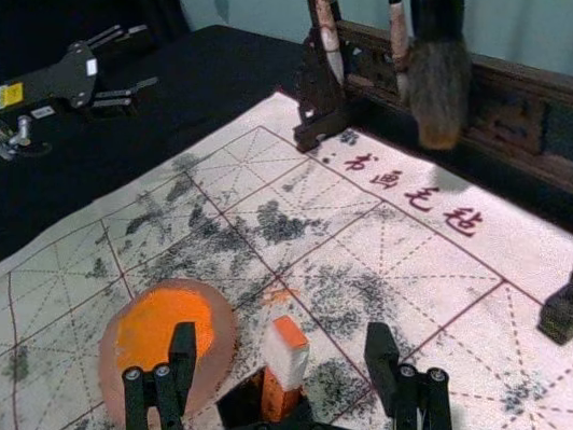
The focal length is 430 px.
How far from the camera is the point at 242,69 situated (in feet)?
1.97

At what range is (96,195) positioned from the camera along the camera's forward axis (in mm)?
459

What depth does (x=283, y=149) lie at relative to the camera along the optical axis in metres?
0.42

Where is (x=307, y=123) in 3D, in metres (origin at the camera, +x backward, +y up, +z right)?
(-0.391, 0.085, 0.019)

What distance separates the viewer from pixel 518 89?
21.7 centimetres

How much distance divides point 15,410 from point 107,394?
3.24 inches

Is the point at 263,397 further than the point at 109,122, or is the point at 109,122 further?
the point at 109,122

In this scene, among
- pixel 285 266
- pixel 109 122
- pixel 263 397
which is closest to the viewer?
pixel 263 397

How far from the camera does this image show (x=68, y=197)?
47.5 centimetres

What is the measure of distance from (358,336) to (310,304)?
0.04 meters

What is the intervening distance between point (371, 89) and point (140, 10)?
748mm

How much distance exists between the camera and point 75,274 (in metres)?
0.37

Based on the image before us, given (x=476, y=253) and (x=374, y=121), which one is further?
(x=374, y=121)

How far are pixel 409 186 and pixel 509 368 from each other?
148 millimetres

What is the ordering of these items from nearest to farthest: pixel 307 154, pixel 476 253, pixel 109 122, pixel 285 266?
pixel 476 253, pixel 285 266, pixel 307 154, pixel 109 122

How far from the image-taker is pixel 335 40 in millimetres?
330

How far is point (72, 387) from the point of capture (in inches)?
11.13

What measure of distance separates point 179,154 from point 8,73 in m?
0.61

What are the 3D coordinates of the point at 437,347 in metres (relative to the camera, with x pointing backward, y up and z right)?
(-0.232, -0.070, 0.080)

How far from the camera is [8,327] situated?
0.34 metres

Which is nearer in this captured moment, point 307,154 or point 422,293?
point 422,293

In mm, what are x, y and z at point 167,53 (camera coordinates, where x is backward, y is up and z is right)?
(-763, 300, -221)

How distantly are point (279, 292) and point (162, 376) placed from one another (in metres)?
0.16
